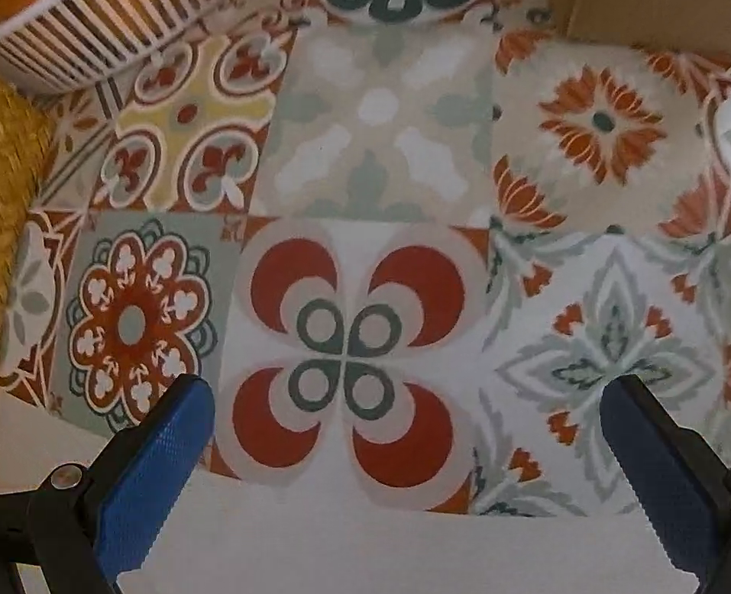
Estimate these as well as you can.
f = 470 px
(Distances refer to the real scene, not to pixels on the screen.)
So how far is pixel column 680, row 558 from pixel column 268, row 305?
It comes to 14.9 centimetres.

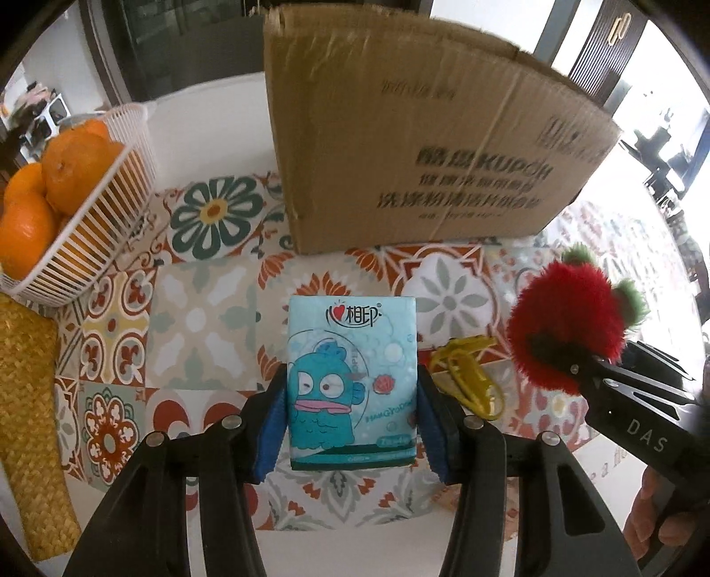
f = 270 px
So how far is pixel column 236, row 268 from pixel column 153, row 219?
It comes to 11.9 centimetres.

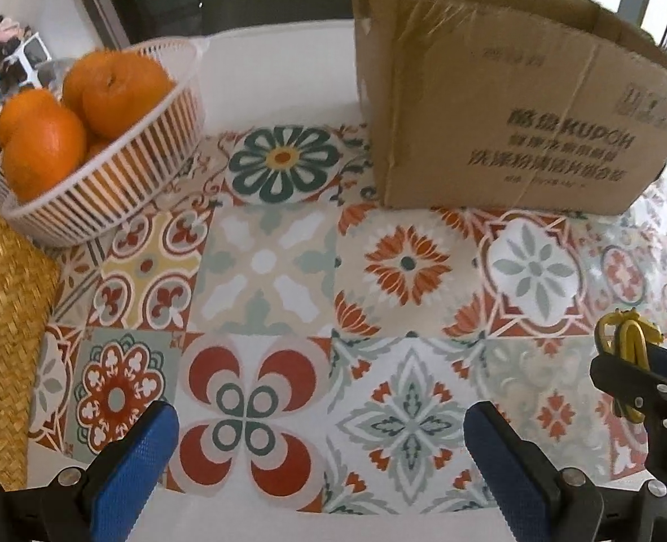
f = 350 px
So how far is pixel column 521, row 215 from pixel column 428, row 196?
It comes to 7.9 centimetres.

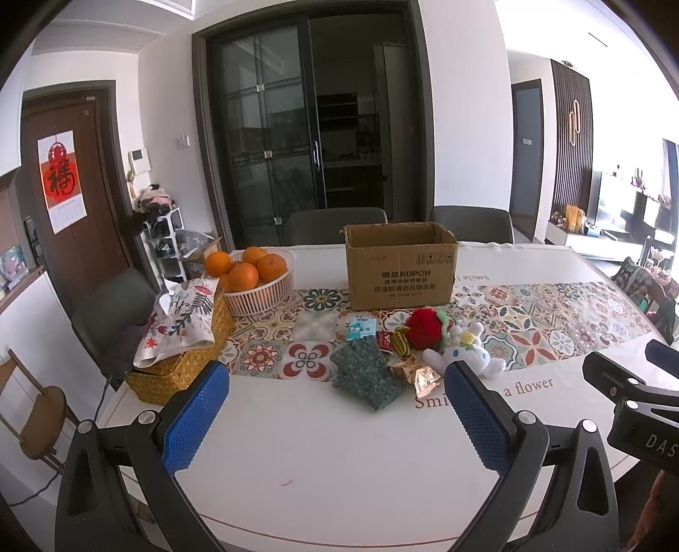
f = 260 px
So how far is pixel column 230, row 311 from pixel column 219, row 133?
It comes to 161.3 centimetres.

